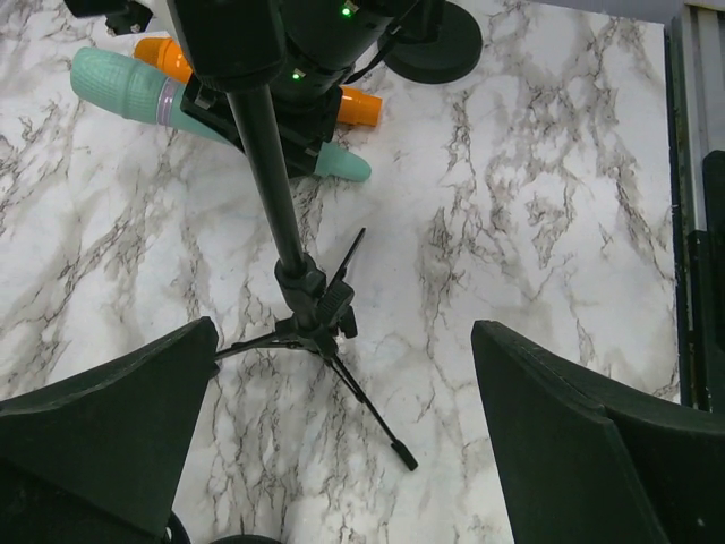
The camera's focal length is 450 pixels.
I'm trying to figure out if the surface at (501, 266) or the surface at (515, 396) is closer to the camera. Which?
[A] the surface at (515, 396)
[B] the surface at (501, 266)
[A]
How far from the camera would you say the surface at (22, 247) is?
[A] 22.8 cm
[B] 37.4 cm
[B]
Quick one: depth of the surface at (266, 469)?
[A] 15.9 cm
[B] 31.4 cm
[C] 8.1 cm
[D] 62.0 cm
[B]
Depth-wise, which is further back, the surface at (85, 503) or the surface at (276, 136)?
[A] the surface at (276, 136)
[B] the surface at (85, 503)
[A]
